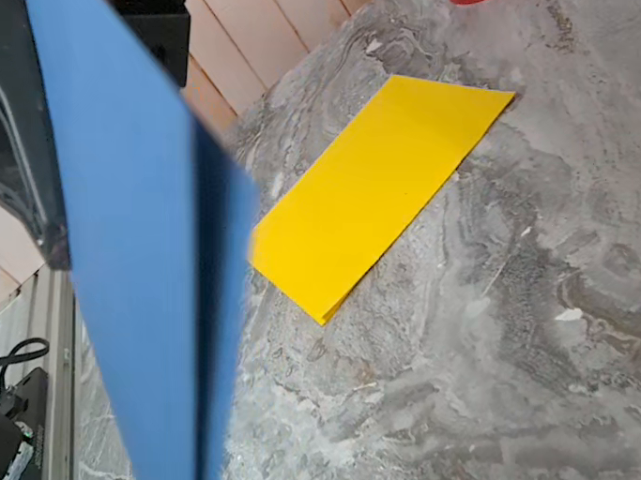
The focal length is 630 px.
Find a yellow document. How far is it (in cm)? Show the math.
Pixel: (346, 210)
Endpoints: (279, 288), (451, 85)
Span in pixels = √((451 - 279)² + (288 - 85)²) = 266 px
Actual span ≈ 20.6 cm
Depth = focal length × actual span / span in pixels = 630 × 20.6 / 266 = 48.8 cm
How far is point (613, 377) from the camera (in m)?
0.282
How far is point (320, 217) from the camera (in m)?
0.505
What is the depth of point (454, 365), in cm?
33.9
